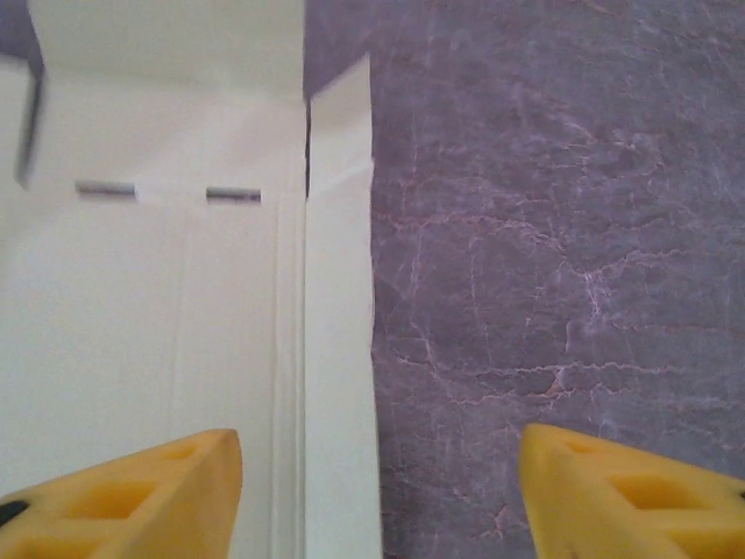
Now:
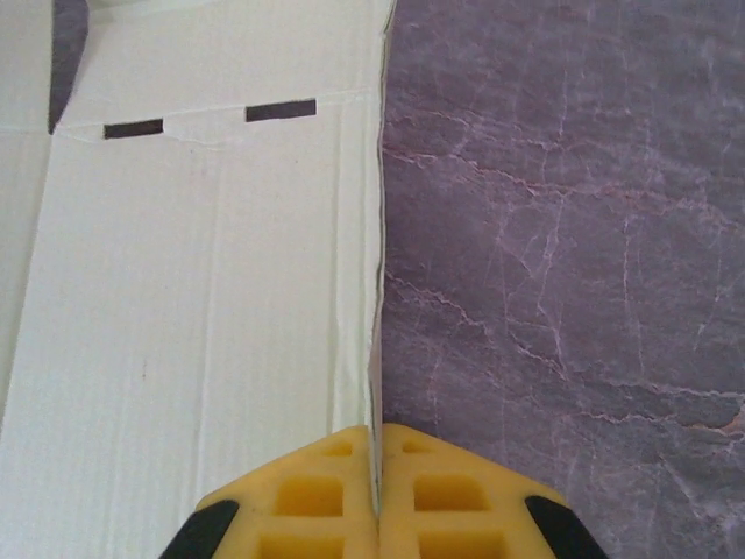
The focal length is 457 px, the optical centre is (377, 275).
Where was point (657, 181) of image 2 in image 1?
[489, 206]
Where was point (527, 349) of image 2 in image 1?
[406, 359]
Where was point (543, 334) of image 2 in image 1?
[416, 345]
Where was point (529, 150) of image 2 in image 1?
[390, 189]
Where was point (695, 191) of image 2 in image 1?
[517, 212]
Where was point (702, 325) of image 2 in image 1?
[528, 319]
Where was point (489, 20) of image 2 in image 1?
[345, 68]
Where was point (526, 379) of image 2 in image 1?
[408, 383]
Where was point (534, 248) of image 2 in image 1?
[403, 274]
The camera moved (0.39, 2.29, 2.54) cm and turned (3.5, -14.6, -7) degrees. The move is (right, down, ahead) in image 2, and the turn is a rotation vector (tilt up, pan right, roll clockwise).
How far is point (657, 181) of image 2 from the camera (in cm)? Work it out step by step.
Match in image 1: (489, 206)
Lens distortion: small
Corrected for the turn = (489, 206) rotated by (-3.5, 14.6, 7) degrees = (629, 252)
Shift in y = 252 − 181 = 71 px
Pixels from centre = 252 − 275 = -23 px
Depth = (focal length × move down − pixels from centre × move ahead) ÷ shift = (457 × 2.29 − (-23) × 2.54) ÷ 71 = (1046.53 − (-58.42)) ÷ 71 = 1104.95 ÷ 71 = 15.6 cm
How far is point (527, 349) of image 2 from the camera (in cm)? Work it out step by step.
Match in image 1: (406, 359)
Lens distortion: small
Corrected for the turn = (406, 359) rotated by (-3.5, 14.6, 7) degrees = (515, 404)
Shift in y = 404 − 349 = 55 px
Pixels from centre = 404 − 275 = 129 px
Depth = (focal length × move down − pixels from centre × move ahead) ÷ shift = (457 × 2.29 − 129 × 2.54) ÷ 55 = (1046.53 − 327.66) ÷ 55 = 718.87 ÷ 55 = 13.1 cm
